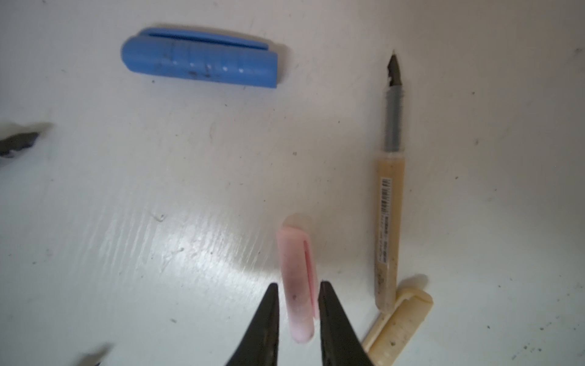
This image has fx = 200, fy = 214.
**Question:** Jaw opening for the blue cap? Tell me briefly.
**Answer:** The blue cap: about 1.8 centimetres.

**Question:** Estimate the distance that separates the tan pen at (391, 163) and the blue cap at (165, 52). Tell me briefly.
**Answer:** Close to 10.2 centimetres.

**Question:** How long is the blue cap physically? Tell me briefly.
**Answer:** I'd guess 5.6 centimetres.

